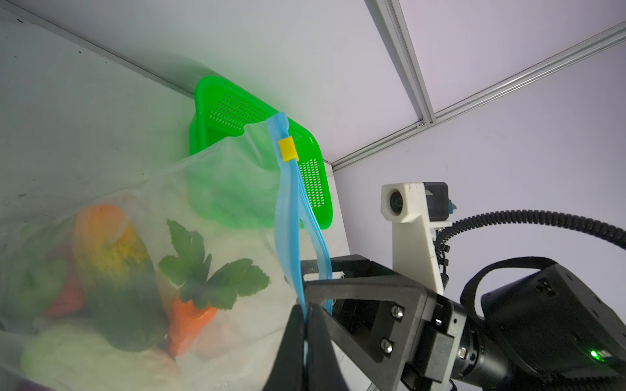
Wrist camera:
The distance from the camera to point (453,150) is 28.7 inches.
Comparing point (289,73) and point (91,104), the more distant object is point (289,73).
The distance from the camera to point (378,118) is 28.1 inches.
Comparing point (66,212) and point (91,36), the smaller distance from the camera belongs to point (66,212).
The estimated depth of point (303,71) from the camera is 19.2 inches.
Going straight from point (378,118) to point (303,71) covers 13.0 inches.
